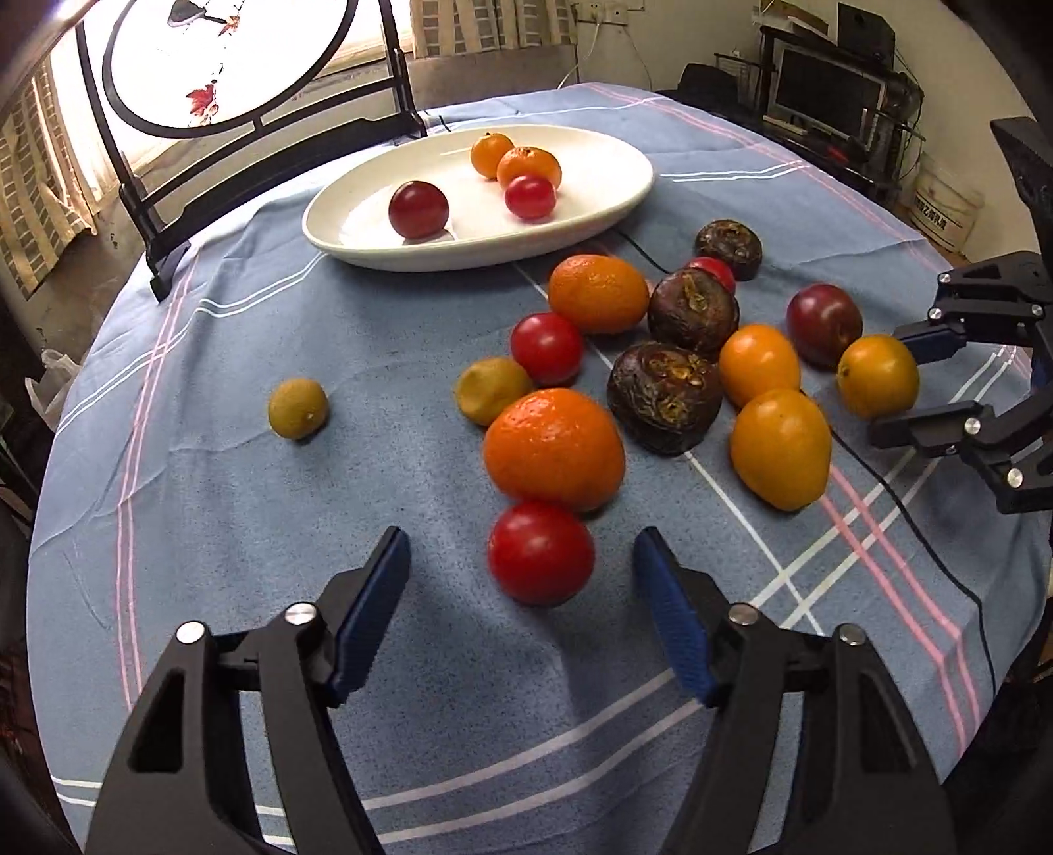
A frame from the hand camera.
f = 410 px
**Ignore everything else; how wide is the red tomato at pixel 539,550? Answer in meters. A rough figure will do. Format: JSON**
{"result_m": 0.03}

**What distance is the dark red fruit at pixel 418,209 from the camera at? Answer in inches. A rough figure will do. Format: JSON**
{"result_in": 8}

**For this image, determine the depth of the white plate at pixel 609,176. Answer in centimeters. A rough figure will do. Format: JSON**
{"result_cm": 26}

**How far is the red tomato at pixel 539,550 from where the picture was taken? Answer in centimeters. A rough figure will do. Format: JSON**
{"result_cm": 10}

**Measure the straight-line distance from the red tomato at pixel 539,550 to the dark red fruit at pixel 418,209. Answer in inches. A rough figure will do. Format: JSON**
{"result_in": 8}

